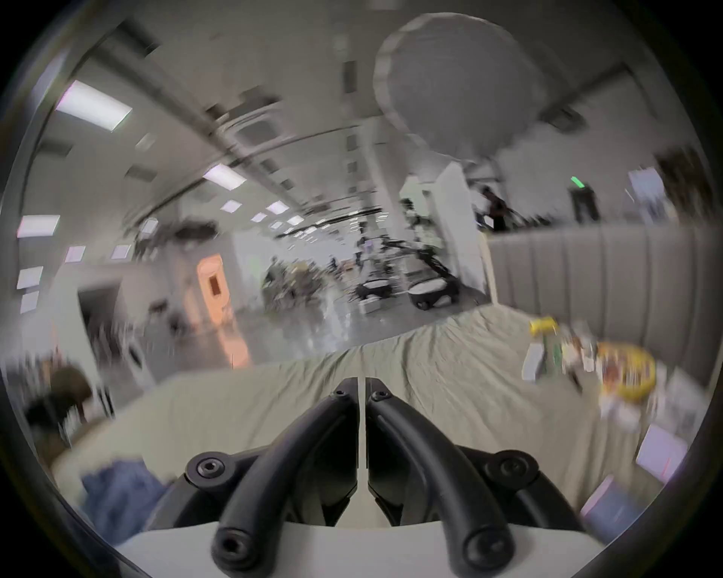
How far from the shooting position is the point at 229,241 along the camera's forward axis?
6380mm

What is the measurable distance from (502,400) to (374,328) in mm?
2214

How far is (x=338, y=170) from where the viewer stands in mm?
6419

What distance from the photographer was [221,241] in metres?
6.347

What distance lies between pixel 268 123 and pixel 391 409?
3.793 metres

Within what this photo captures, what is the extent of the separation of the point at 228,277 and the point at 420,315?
6.735 m

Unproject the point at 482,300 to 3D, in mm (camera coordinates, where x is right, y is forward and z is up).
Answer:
(1511, 2403, -145)

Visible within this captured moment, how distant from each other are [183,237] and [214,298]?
242.3cm

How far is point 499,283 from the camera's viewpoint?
939mm

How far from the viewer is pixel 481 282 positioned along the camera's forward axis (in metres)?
2.586

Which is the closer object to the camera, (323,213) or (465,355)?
(465,355)

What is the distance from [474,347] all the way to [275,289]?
622.8 cm

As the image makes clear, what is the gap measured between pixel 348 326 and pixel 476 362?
2452mm

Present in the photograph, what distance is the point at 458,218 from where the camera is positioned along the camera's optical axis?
278.0 centimetres

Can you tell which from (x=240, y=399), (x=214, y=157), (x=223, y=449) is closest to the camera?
(x=223, y=449)

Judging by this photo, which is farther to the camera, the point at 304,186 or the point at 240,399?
the point at 304,186

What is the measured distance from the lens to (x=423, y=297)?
2739mm

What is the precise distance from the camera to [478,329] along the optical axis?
789 millimetres

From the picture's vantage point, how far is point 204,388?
74.2cm

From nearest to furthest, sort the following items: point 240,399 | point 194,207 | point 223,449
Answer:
1. point 223,449
2. point 240,399
3. point 194,207

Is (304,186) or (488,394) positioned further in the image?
(304,186)

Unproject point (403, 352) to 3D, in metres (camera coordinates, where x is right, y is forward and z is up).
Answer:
(0.161, 0.783, -0.242)

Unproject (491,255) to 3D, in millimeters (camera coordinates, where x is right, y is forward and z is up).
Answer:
(653, 938, 170)
